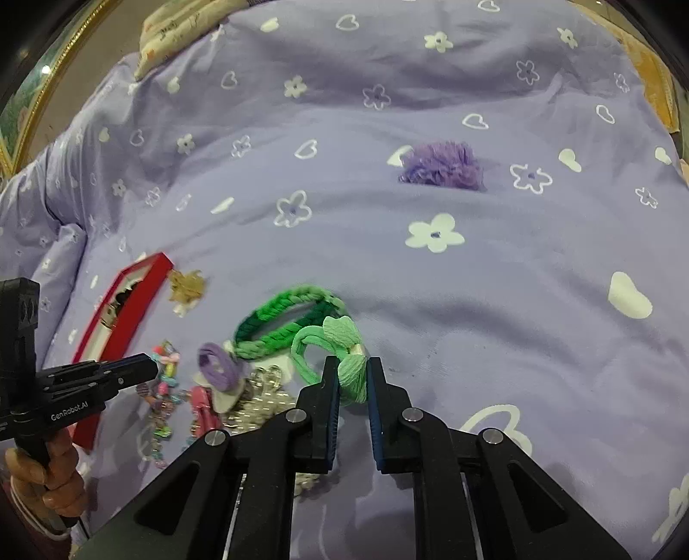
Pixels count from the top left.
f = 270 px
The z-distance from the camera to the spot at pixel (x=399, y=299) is 157 millimetres.
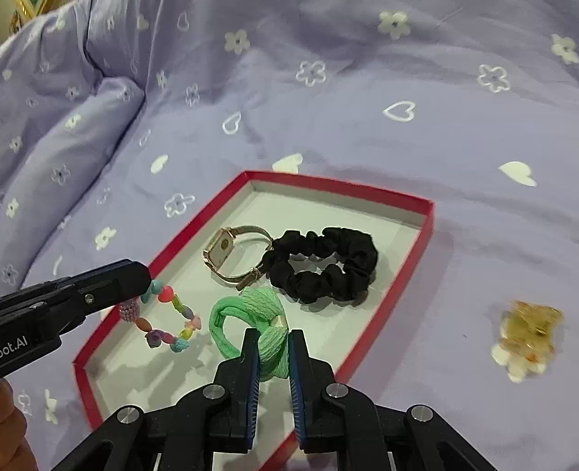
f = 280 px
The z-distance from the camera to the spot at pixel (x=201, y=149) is 394 millimetres.
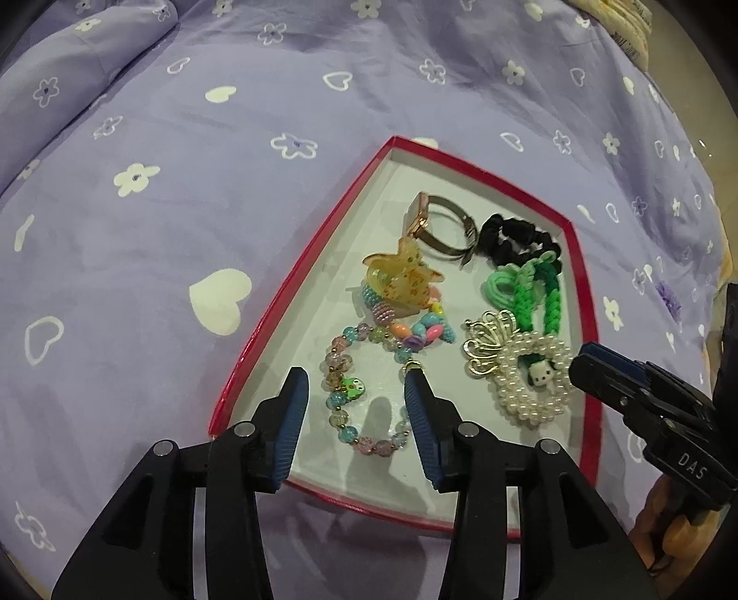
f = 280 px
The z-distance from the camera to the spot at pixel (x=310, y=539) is 96 millimetres.
